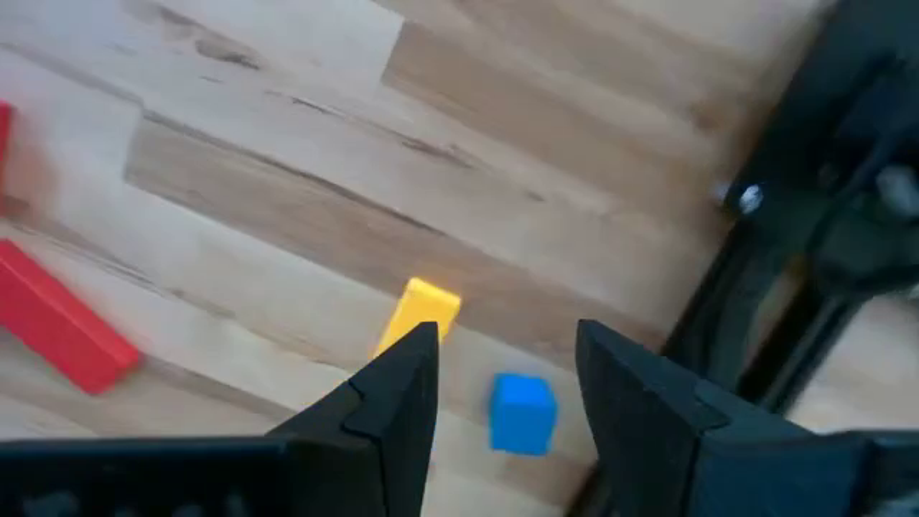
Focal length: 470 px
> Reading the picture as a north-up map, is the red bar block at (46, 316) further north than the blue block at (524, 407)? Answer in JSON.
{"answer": "yes"}
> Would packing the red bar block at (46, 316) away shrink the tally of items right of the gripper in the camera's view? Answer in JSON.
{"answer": "no"}
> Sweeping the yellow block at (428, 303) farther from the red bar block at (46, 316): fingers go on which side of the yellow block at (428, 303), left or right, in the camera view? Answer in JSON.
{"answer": "left"}
